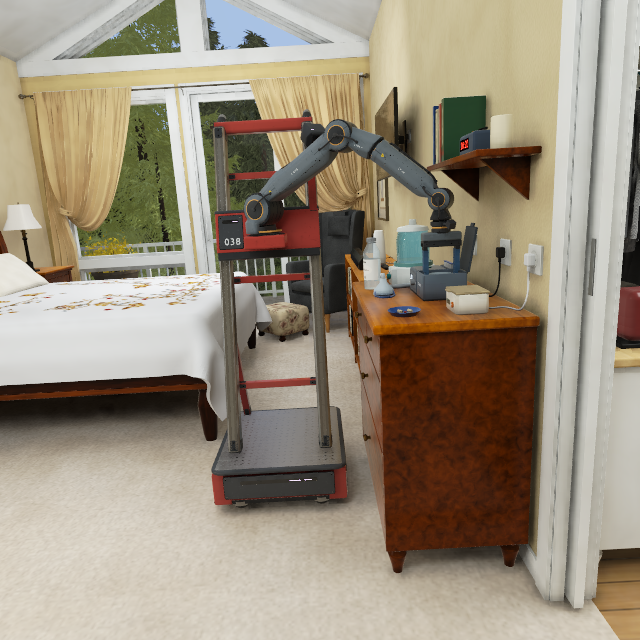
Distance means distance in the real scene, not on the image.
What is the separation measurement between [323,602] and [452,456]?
1.949ft

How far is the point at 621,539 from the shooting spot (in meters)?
1.509

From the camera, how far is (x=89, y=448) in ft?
8.575

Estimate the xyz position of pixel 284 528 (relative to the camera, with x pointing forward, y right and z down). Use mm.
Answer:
(1868, -134, 786)

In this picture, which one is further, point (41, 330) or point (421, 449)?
point (41, 330)

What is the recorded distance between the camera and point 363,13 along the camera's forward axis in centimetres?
435.2

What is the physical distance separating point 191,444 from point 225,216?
4.052 ft

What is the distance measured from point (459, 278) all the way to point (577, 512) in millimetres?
769

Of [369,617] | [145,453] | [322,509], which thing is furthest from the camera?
[145,453]

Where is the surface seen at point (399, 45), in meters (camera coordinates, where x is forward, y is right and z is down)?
(3.330, 0.534, -1.843)

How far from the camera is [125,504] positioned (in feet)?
6.842

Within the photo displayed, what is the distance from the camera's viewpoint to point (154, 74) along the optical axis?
5000 millimetres

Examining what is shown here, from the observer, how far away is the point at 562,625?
138.0cm

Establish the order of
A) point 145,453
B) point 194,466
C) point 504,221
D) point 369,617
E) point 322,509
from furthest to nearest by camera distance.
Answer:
1. point 145,453
2. point 194,466
3. point 322,509
4. point 504,221
5. point 369,617

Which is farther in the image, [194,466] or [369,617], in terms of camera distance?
[194,466]

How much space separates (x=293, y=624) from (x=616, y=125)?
1.553 m

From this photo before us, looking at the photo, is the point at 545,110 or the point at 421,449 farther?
the point at 421,449

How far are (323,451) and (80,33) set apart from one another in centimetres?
501.5

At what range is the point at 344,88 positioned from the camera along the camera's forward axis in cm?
495.5

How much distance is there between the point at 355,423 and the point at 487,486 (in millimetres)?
1251

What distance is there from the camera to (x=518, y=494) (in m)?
1.522

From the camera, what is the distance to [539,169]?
137.2 cm

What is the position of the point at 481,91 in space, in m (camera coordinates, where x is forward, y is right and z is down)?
(1.797, 0.585, -0.828)
